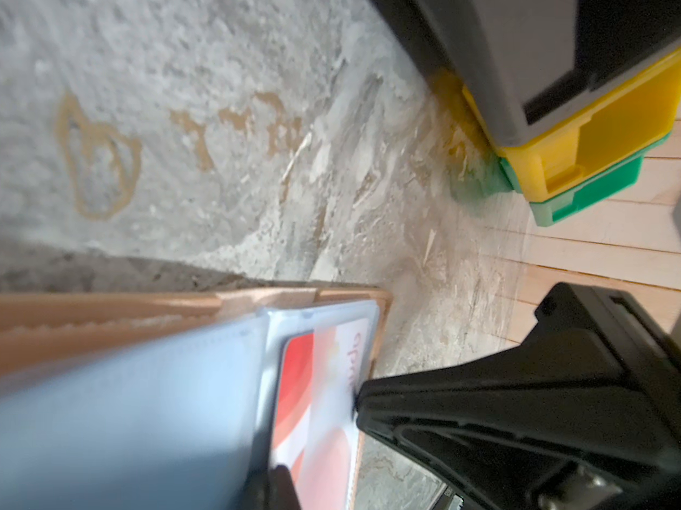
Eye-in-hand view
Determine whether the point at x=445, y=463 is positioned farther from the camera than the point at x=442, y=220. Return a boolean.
False

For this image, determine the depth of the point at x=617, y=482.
4.5 in.

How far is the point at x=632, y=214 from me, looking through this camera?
26.9 in.

